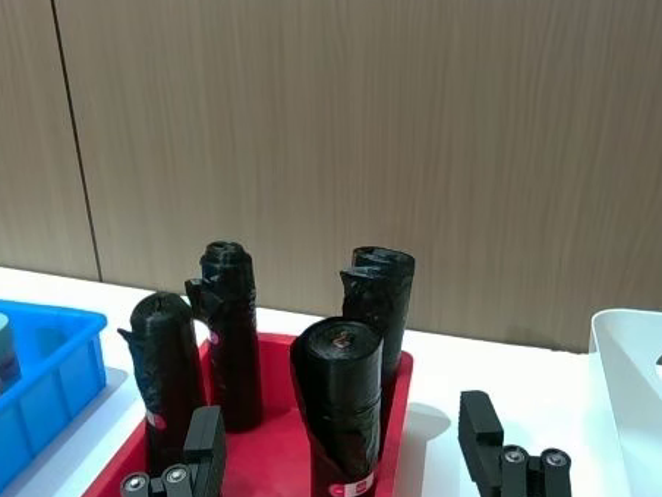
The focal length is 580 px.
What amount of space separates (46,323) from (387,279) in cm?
33.0

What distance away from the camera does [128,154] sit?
2.182 ft

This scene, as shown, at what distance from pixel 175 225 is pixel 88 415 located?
0.816 ft

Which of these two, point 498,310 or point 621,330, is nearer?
point 621,330

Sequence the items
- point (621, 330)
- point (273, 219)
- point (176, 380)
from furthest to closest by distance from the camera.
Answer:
point (273, 219)
point (621, 330)
point (176, 380)

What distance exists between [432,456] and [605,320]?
171mm

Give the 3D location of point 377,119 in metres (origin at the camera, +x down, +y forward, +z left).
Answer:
(-0.126, 0.562, -0.045)

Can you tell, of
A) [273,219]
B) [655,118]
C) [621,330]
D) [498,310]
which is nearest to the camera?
[621,330]

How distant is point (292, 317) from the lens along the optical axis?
67.2 centimetres

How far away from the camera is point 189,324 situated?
0.35m

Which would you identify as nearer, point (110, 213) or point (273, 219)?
point (273, 219)

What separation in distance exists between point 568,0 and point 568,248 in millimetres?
222

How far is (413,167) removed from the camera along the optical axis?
1.868 ft

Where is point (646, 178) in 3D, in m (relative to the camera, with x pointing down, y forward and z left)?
(-0.062, 0.503, -0.277)

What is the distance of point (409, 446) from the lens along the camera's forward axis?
475mm

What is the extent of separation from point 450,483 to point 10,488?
32.9 centimetres

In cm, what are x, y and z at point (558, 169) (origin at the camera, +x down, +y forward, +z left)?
(-7.2, 52.5, -20.8)

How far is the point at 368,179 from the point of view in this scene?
1.933 ft

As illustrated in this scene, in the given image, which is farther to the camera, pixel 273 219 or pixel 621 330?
pixel 273 219

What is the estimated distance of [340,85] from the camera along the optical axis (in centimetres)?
56.0

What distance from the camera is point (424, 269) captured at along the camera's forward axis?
2.000 ft

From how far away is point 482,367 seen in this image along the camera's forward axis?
22.71 inches

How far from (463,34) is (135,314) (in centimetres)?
36.5
